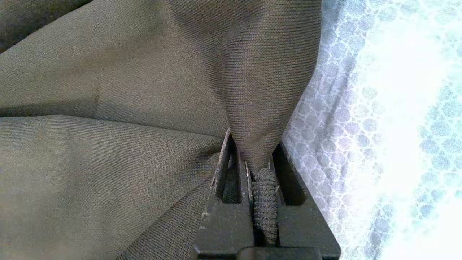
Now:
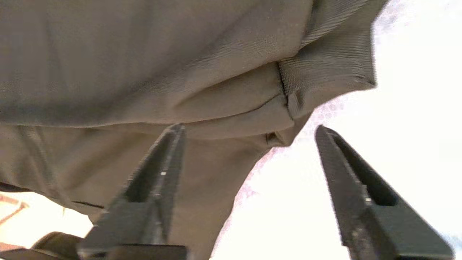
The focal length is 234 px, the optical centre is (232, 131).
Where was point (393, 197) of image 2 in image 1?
on the gripper
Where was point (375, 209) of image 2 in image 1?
on the gripper
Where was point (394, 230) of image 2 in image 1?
on the gripper
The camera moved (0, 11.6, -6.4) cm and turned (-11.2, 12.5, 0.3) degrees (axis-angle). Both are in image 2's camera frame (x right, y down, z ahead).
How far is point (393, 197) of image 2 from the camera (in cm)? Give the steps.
In image 1: it moves with the camera, so can't triangulate
Depth ~ 8.1 cm
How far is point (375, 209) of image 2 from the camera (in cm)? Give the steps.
In image 1: it moves with the camera, so can't triangulate
Depth ~ 7.6 cm
